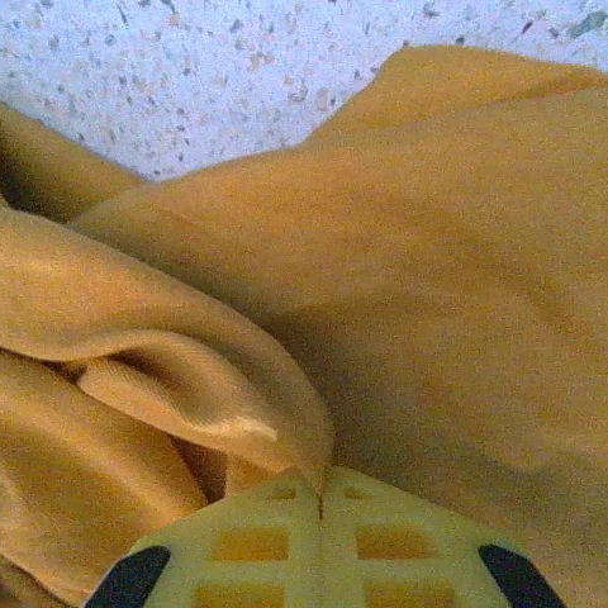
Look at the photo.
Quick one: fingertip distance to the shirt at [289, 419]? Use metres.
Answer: Approximately 0.016 m.
